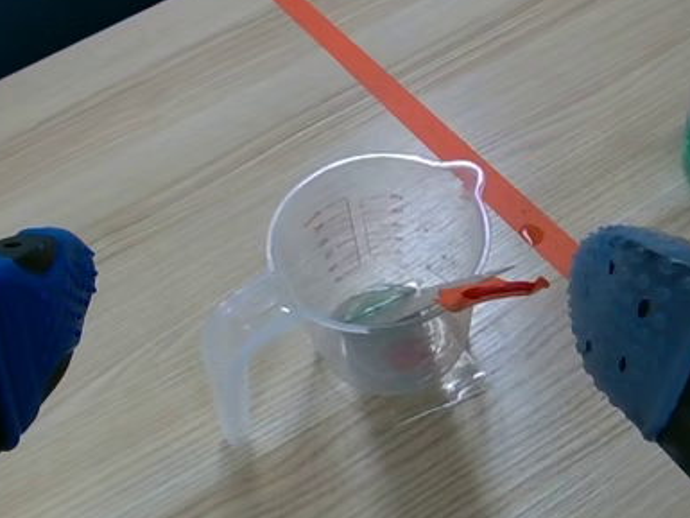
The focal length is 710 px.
(1) What's the camera depth reading for the measuring cup at column 380, row 271? I need it in centimeters. Round it.
Solution: approx. 38 centimetres
(2) What's the range from the camera to point column 504, row 95? I need it in centimeters. Round it.
Solution: approx. 46 centimetres
(3) Estimate the distance between the camera and point column 345, row 339. I need it in centimeters. Round it.
Solution: approx. 29 centimetres
(4) What distance is there between point column 319, row 492 and the measuring cup at column 380, row 271? I need it in centimeters. Round it.
Solution: approx. 12 centimetres
(5) Which of point column 103, row 13 or point column 319, row 492 is the shorter distance from the camera?
Solution: point column 319, row 492
(6) Give me the direct distance from point column 345, row 339 to point column 103, row 13. I need it in centimeters. Round it.
Solution: approx. 44 centimetres
